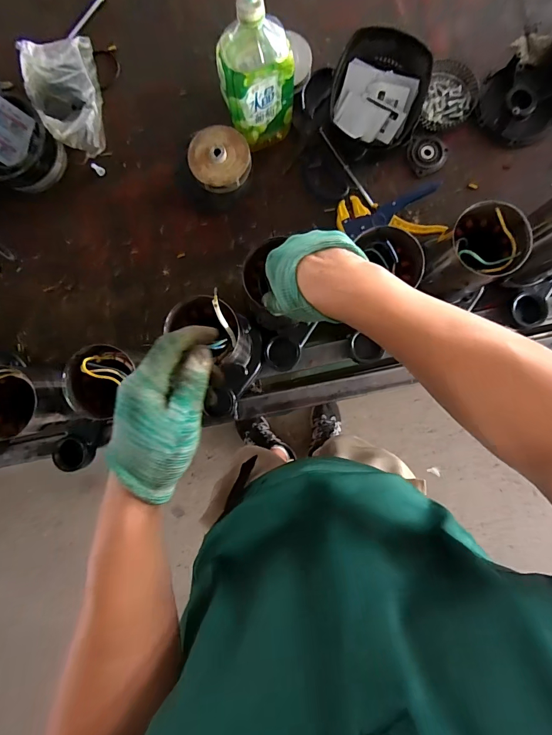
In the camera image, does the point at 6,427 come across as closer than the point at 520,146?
Yes

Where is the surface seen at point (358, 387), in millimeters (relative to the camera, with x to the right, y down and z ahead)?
(132, 32, 605)

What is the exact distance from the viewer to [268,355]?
58.9cm

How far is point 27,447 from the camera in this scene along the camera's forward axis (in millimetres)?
622

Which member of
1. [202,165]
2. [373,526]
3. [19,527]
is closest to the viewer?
[373,526]

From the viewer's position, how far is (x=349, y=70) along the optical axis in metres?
0.572

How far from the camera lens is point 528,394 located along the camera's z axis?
0.279m

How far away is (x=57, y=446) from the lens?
0.595 m

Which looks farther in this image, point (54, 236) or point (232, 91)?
point (54, 236)

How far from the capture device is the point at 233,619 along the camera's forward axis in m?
0.274

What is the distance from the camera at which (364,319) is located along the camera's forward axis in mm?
325

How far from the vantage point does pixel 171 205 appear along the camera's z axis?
2.053 ft

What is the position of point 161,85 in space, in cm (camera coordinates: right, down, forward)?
(-19.3, -47.6, 63.3)

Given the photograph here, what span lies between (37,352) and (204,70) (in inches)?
21.81

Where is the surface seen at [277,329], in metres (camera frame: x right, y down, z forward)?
(0.002, -0.059, 0.593)

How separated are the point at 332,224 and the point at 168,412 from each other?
18.25 inches

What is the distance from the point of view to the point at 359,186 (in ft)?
2.020

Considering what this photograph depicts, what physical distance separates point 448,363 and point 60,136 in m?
0.660

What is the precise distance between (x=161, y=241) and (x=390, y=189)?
0.388m

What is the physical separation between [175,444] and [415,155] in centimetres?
60.4

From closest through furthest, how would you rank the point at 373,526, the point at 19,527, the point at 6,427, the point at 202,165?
the point at 373,526 → the point at 6,427 → the point at 202,165 → the point at 19,527

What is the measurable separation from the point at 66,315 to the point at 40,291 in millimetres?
62

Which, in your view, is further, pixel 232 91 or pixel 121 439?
pixel 232 91
